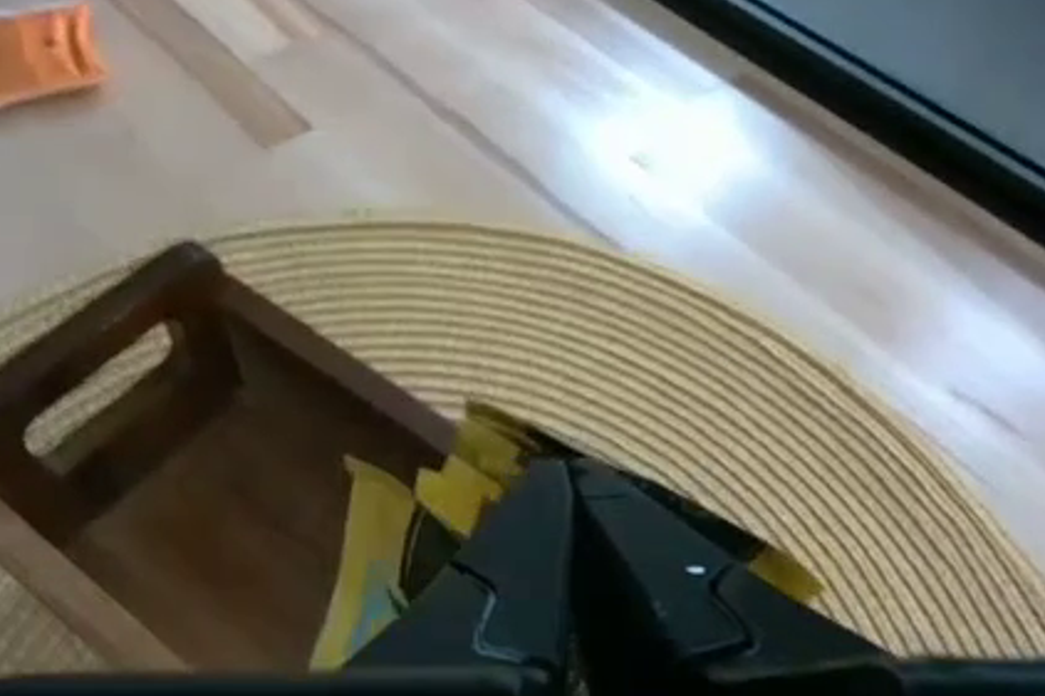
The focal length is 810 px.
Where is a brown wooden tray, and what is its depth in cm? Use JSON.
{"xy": [167, 528], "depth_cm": 19.6}
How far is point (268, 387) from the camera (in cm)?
20.9
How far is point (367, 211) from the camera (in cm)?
28.3
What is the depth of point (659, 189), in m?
0.307
